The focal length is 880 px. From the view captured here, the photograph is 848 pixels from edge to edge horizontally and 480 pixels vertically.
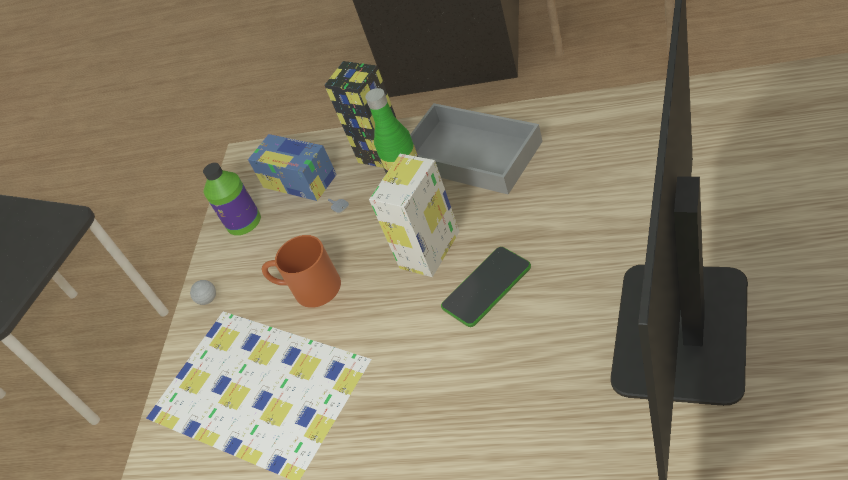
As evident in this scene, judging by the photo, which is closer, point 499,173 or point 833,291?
point 833,291

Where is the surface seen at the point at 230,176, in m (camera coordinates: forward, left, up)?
(1.501, 0.331, 0.109)

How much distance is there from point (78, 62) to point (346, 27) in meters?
1.25

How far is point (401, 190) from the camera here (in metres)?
1.28

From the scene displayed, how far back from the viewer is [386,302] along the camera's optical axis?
1373 mm

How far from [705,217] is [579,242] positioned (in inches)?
7.51

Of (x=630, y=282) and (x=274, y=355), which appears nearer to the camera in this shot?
(x=630, y=282)

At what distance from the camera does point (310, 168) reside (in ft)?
5.01

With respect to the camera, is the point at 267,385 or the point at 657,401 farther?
the point at 267,385

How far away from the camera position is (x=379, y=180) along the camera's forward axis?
1560mm

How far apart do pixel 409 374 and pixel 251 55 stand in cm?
250.6

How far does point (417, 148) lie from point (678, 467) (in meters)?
0.74

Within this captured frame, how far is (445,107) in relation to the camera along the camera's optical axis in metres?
1.58

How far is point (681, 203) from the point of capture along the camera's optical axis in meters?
0.99

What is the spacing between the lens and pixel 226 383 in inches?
53.15

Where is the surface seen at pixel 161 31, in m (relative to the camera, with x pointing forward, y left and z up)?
(3.808, 1.140, 0.905)

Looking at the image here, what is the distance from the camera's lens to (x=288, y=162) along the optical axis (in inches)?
60.52
